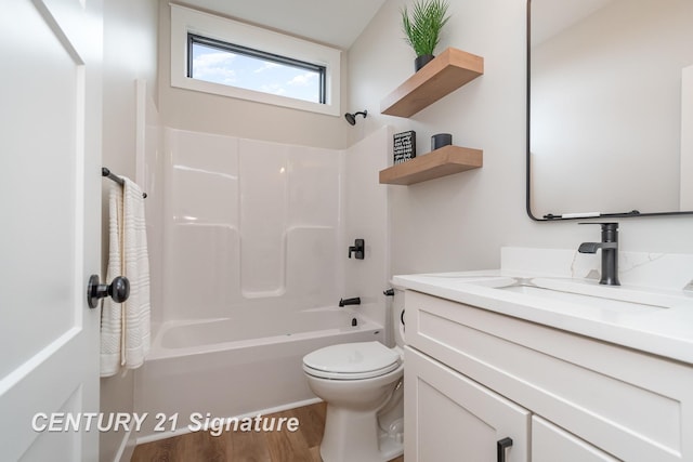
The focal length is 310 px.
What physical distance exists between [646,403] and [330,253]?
7.75 feet

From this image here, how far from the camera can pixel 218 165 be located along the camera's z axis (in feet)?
7.89

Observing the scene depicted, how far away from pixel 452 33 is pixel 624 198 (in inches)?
44.6

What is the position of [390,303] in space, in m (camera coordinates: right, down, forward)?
(0.30, 0.49, 2.06)

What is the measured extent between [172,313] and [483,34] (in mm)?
2544

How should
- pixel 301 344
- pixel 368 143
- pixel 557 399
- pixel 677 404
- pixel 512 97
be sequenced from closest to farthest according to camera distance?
1. pixel 677 404
2. pixel 557 399
3. pixel 512 97
4. pixel 301 344
5. pixel 368 143

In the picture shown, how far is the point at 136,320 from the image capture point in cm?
106

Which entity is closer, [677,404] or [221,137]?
[677,404]

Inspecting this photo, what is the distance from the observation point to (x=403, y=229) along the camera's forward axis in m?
1.96

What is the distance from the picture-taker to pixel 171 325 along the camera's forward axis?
2.15m

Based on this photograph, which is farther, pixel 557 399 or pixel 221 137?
pixel 221 137

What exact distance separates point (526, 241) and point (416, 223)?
2.34 feet

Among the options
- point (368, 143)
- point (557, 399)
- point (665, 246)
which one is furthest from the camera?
point (368, 143)

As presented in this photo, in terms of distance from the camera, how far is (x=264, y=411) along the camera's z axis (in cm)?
183

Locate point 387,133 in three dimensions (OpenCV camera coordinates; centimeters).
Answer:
(27, -65, 205)

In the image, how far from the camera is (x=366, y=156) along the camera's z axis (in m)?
2.34

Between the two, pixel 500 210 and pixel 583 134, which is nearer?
pixel 583 134

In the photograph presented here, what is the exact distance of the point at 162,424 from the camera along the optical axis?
1.65 m

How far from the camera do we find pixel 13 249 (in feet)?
1.42

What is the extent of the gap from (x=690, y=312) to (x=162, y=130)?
274 cm

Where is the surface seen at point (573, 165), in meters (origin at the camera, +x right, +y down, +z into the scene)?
(0.77, -0.23, 1.04)

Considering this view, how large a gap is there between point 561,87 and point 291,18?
210cm

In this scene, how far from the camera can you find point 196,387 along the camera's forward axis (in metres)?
1.68
